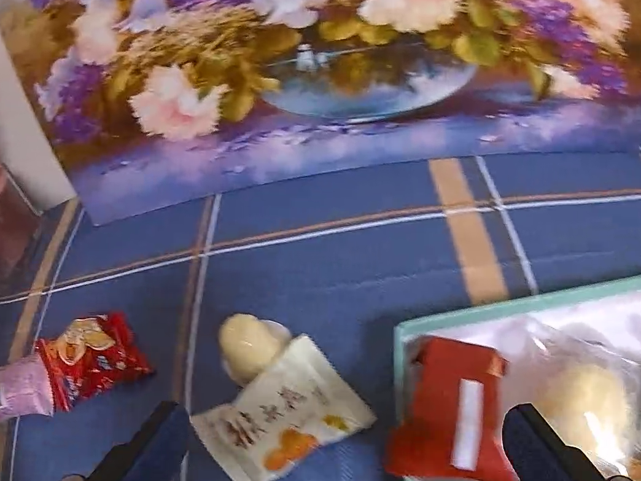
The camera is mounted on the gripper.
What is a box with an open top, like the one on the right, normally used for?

It is normally used for holding and storing things.

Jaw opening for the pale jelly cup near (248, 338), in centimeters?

Approximately 3.7 cm.

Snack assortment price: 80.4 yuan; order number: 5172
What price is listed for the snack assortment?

80.4 yuan

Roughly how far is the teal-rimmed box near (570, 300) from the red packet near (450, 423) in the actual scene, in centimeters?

Best guess: 11.4 cm.

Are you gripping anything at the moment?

No, nothing appears to be held between my gripper's fingers.

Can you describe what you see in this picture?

Several small wrapped packets and a pale yellowish item lie on a blue cloth with white and tan stripes, beside a green-rimmed box holding a red packet and a clear plastic wrapper, with a picture of flowers behind them.

